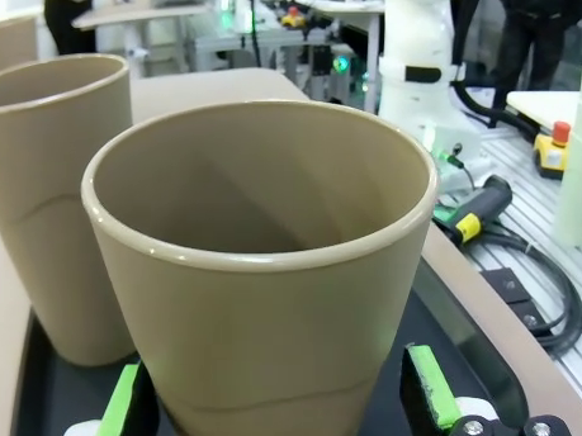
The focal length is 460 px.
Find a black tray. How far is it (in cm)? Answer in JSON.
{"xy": [62, 396], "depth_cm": 22.9}
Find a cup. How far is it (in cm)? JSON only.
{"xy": [259, 224], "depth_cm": 16.2}
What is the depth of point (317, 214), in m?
0.15
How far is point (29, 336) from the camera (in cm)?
24.4
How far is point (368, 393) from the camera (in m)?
0.12
